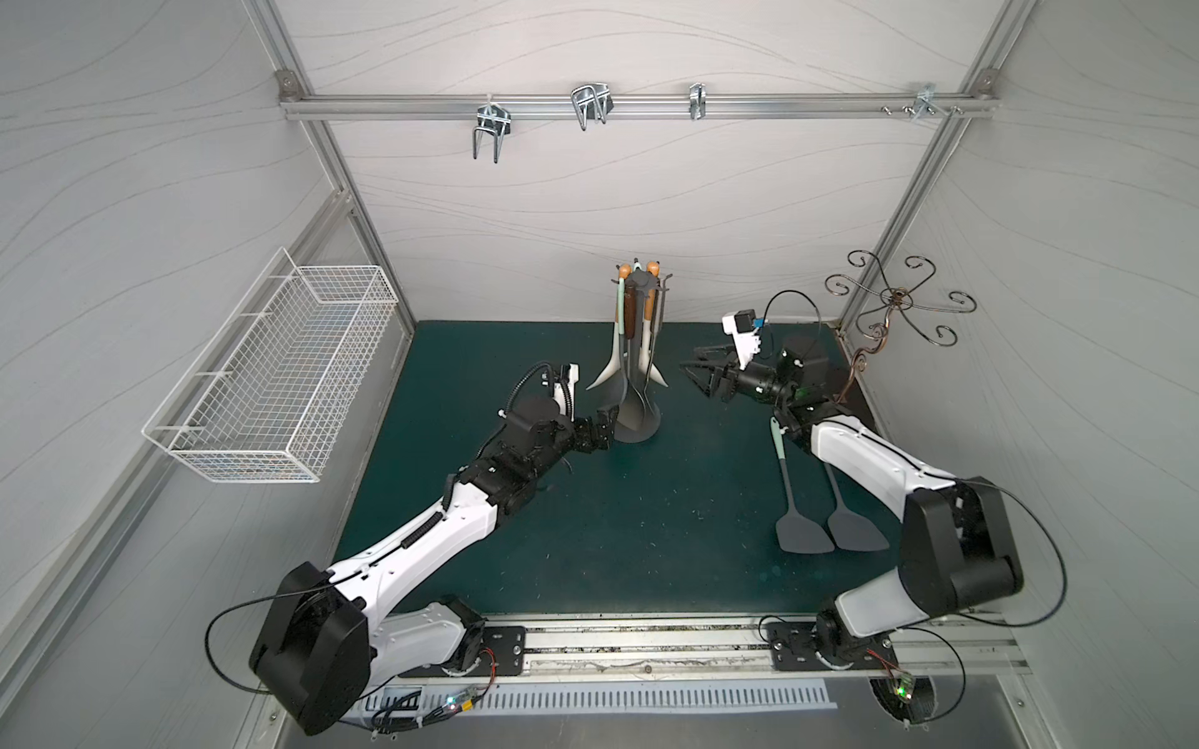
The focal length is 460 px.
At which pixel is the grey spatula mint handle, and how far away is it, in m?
(796, 534), 0.853 m
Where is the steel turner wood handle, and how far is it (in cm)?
(635, 282), 73.7 cm
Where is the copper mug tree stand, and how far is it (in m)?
(880, 314), 0.864 m
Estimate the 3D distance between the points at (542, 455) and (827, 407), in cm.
41.8
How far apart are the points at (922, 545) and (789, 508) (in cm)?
46.2
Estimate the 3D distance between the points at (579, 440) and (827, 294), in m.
0.53
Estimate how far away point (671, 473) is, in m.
0.97
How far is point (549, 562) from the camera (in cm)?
84.9
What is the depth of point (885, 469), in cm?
52.6
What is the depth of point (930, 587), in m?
0.46
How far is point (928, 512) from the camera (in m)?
0.45
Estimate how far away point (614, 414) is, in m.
0.74
